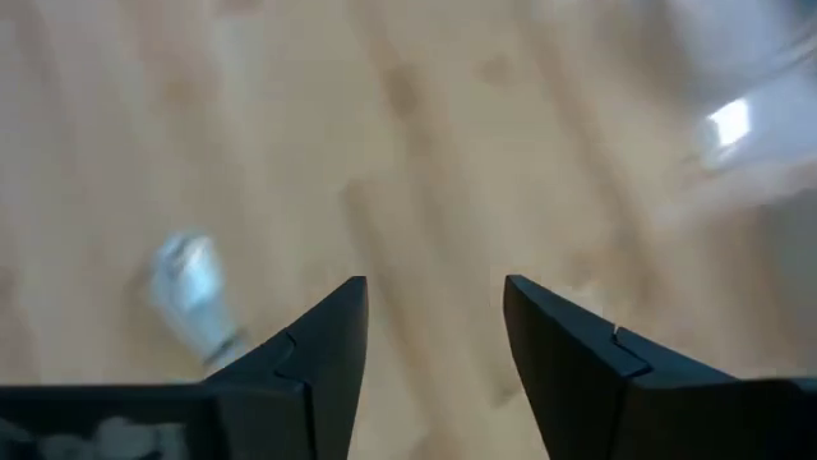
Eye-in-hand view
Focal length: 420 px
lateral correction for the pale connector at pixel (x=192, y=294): Left
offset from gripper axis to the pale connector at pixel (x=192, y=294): Left by 12.3 cm; down by 5.3 cm
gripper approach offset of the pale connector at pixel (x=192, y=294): 9.5 cm
